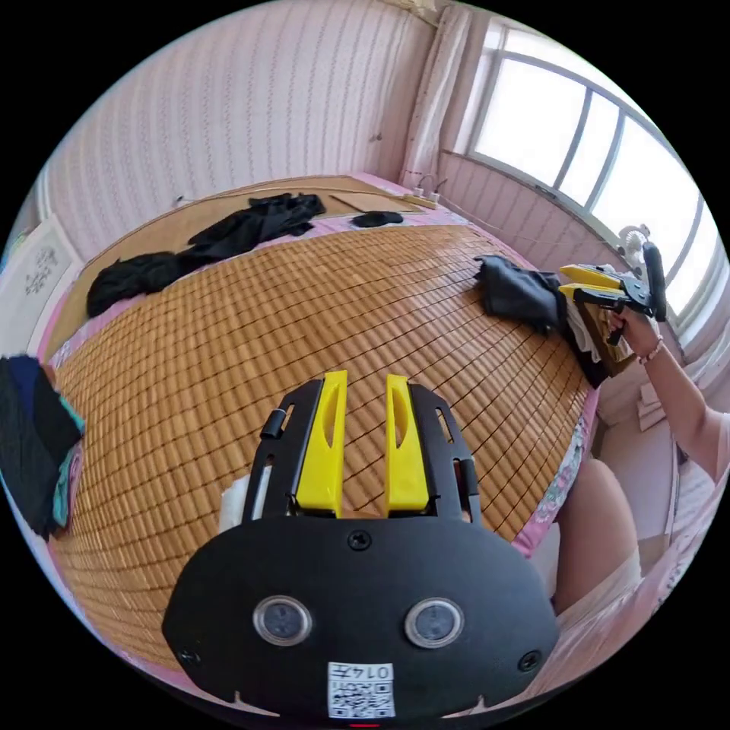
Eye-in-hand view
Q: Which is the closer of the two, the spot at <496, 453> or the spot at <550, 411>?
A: spot at <496, 453>
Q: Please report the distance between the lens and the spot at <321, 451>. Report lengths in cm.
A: 7.5
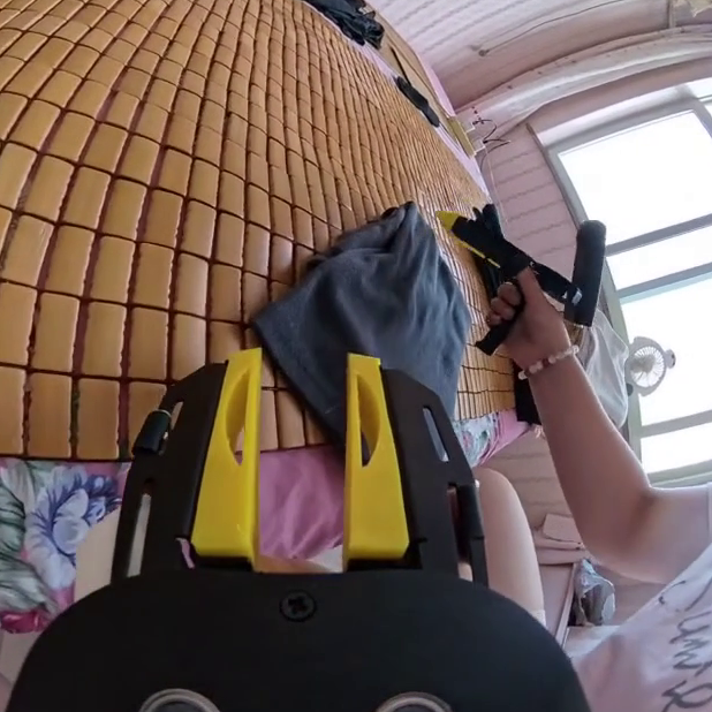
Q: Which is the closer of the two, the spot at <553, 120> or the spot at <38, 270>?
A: spot at <38, 270>
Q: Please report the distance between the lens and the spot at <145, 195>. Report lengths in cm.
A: 14.8
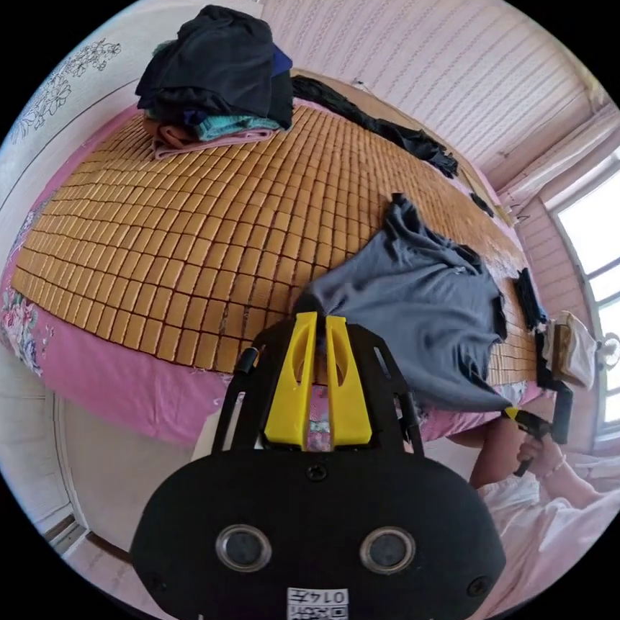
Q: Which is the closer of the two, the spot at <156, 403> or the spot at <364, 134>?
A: spot at <156, 403>
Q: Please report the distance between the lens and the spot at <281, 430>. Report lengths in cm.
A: 6.1
